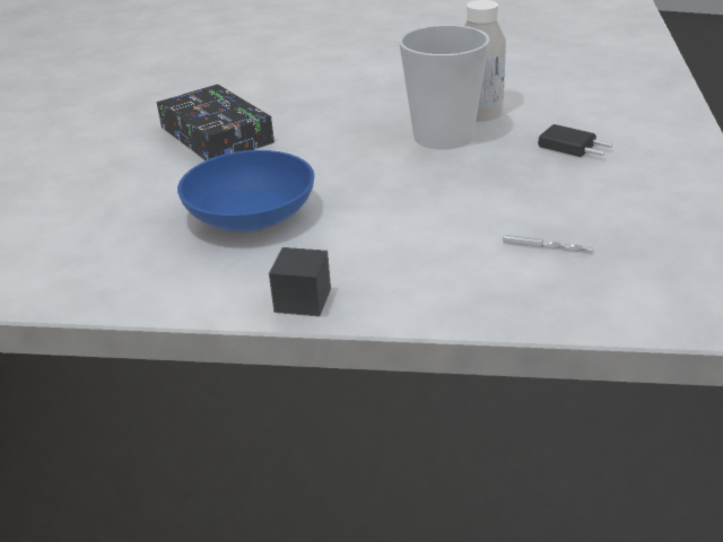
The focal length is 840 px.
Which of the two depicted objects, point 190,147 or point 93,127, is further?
point 93,127

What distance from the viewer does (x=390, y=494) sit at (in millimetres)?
1278

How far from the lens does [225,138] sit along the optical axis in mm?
792

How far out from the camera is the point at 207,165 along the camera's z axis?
73.0 centimetres

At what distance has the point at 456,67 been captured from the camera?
2.432 feet

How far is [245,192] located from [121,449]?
0.798 m

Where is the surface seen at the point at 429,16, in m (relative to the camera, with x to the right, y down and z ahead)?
(0.093, -0.345, 1.132)

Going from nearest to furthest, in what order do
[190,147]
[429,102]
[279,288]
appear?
[279,288], [429,102], [190,147]

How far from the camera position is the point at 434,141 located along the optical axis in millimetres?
794

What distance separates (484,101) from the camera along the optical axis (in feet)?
2.734

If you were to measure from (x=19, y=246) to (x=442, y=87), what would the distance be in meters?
0.389

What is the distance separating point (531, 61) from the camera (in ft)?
3.201

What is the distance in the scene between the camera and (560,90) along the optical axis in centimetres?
90.0

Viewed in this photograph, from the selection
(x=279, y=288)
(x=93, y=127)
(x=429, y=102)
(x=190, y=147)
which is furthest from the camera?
(x=93, y=127)

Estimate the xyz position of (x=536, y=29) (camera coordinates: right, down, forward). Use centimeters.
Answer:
(22.3, -30.8, 106.6)

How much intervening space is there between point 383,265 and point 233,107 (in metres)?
0.288

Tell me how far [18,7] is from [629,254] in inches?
40.79

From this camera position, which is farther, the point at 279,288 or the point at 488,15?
the point at 488,15

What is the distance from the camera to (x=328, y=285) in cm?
60.7

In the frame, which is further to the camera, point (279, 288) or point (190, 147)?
point (190, 147)

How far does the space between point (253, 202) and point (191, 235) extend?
6.4cm

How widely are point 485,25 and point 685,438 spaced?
2.760 ft

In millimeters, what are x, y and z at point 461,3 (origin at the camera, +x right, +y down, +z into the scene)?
(140, -374, 1171)
